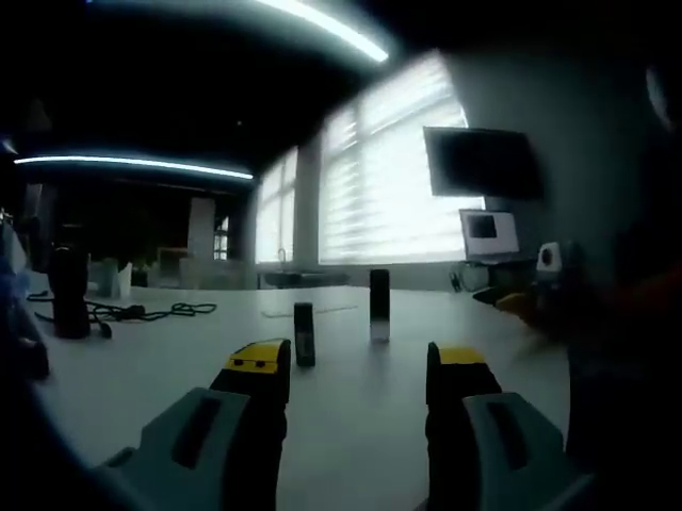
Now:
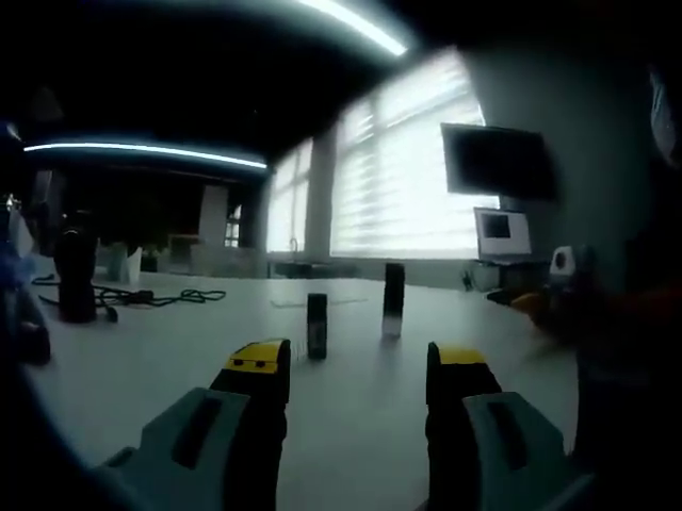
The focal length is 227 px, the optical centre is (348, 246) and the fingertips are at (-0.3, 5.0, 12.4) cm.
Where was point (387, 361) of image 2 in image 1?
[377, 366]
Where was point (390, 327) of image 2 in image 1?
[379, 332]
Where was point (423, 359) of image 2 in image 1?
[419, 360]
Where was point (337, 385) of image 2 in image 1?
[330, 391]
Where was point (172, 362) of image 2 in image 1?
[166, 374]
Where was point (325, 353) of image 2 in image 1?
[314, 361]
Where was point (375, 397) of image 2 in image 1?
[366, 401]
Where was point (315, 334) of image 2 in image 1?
[304, 343]
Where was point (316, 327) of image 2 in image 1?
[304, 336]
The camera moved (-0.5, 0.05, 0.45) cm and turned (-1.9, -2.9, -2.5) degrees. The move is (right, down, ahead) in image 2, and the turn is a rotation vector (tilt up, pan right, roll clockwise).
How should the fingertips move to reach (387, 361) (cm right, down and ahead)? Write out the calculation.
Match in image 1: (377, 366)
Lens distortion: too large to triangulate
Depth ≈ 25.3 cm
Right of the camera ≈ 4.8 cm
Down from the camera ≈ 14.3 cm
From the fingertips = (right, down, depth) - fingertips = (4.8, 14.3, 25.3) - (-0.3, 5.0, 12.4) = (5.1, 9.3, 12.9) cm
If I closed now, would that point be between the fingertips? no
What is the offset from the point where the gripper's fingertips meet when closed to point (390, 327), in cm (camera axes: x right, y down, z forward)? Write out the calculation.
Match in image 1: (379, 332)
Lens distortion: small
Corrected for the turn = (379, 332) rotated by (1.9, 2.9, 2.5) degrees = (387, 326)
Shift in x = 387 - 390 = -3 px, too small to triangulate
Depth ≈ 34.7 cm
Right of the camera ≈ 6.8 cm
Down from the camera ≈ 13.1 cm
From the fingertips = (right, down, depth) - fingertips = (6.8, 13.1, 34.7) - (-0.3, 5.0, 12.4) = (7.1, 8.1, 22.3) cm
If I closed now, would that point be between the fingertips? no
